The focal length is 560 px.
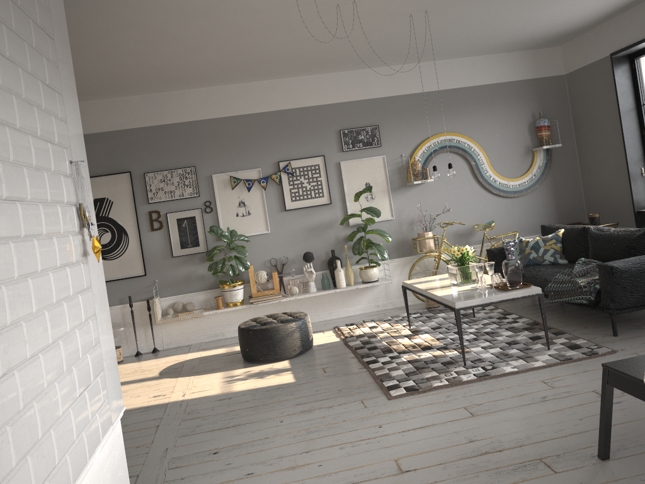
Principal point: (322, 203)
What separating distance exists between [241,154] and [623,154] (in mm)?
4488

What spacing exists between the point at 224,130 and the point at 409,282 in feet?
9.46

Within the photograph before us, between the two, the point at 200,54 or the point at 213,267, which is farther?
the point at 213,267

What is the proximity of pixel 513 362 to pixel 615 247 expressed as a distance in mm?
1726

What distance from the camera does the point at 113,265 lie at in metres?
6.48

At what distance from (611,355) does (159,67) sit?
4731 mm

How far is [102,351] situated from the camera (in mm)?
2415

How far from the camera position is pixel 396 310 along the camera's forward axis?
22.2 ft

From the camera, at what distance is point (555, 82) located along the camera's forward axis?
7340 mm

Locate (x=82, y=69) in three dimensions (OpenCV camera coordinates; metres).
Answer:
(-2.26, -1.27, 5.24)

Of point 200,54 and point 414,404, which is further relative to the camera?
point 200,54

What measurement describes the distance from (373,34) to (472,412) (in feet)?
12.1

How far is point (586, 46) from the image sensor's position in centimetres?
685

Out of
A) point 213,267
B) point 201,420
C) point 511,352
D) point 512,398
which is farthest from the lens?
point 213,267

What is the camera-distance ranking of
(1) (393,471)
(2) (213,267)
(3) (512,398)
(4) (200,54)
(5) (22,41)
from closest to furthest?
1. (5) (22,41)
2. (1) (393,471)
3. (3) (512,398)
4. (4) (200,54)
5. (2) (213,267)

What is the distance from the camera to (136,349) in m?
6.50

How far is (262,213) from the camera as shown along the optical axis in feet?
22.1

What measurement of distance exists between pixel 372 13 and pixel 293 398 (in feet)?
10.8

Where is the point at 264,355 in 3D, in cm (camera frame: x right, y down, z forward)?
(-55, 142, 522)

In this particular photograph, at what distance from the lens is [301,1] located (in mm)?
4364

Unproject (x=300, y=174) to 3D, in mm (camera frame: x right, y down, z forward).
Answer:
(-273, -362, 6809)

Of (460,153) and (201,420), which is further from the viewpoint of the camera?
(460,153)

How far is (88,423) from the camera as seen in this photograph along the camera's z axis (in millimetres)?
2111
